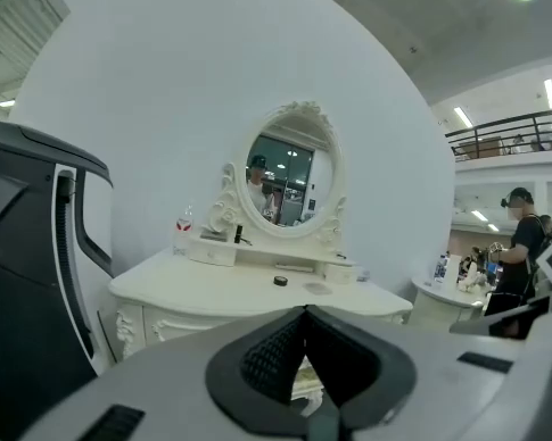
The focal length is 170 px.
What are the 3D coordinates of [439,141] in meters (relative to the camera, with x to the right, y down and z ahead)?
(1.501, -0.764, 1.099)

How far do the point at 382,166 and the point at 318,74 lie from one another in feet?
2.21

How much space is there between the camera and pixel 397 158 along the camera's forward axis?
3.116 feet

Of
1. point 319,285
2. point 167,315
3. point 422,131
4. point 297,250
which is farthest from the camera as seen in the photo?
point 422,131

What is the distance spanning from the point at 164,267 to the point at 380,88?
1.58 m

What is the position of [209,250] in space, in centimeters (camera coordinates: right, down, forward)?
(-24.9, 11.2, 63.0)

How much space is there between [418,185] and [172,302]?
1.52 m

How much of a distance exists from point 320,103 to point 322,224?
65.1cm

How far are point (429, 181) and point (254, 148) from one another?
1.36 m

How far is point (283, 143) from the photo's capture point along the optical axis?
818mm

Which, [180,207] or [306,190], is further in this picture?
[306,190]

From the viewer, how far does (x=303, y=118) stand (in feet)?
2.61

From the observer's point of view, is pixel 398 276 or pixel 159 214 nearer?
pixel 159 214

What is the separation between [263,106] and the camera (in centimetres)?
73.2

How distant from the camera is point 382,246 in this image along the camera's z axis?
942 millimetres

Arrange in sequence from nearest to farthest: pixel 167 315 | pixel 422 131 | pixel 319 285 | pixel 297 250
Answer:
pixel 167 315, pixel 319 285, pixel 297 250, pixel 422 131

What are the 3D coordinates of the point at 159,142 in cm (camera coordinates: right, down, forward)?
(-49.1, -32.2, 63.1)

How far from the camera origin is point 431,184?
3.486 ft

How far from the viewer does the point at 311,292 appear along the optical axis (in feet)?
1.81

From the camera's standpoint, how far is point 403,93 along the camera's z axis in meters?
0.96

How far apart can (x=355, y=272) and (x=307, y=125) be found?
2.550ft

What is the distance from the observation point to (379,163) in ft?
2.99

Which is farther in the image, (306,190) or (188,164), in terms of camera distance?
(306,190)
